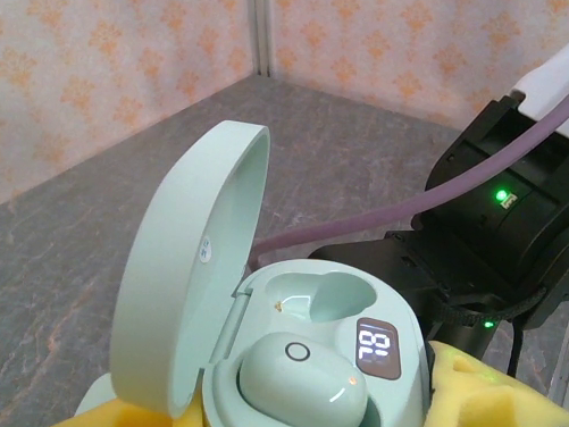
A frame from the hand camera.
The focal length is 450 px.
- Estimate depth: the lid at pixel x=187, y=269. (in inches) No need to be exact. Digits only.
= 2
- How far is the spot at pixel x=486, y=220 from me, looking through this camera, in inches? No need to be exact. Digits only.
= 8
- Of the open case at pixel x=403, y=423 and the empty socket at pixel x=318, y=292, is the latter farther from the camera?
= yes
- Find the depth of the spot at pixel x=149, y=56. (in inches) No need to be exact. Digits only.
= 31
